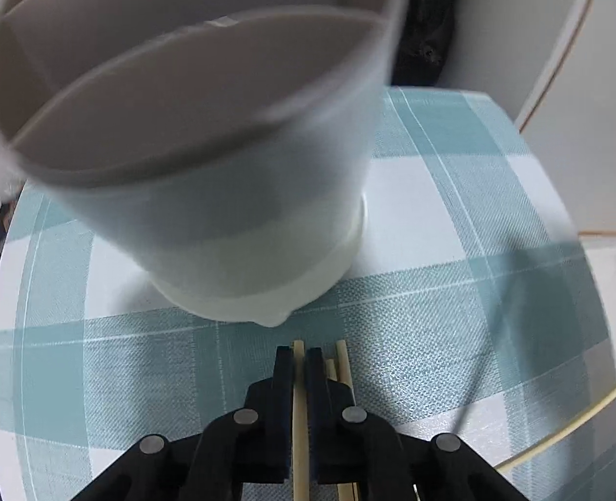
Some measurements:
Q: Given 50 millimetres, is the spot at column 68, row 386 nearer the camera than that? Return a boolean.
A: false
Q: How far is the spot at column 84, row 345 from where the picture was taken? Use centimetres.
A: 12.0 centimetres
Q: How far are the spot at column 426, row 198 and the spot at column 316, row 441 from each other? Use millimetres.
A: 134 millimetres
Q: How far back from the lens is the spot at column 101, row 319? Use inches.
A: 5.0 inches
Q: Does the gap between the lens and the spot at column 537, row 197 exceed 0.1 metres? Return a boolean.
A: true
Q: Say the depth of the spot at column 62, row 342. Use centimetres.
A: 12.0 centimetres
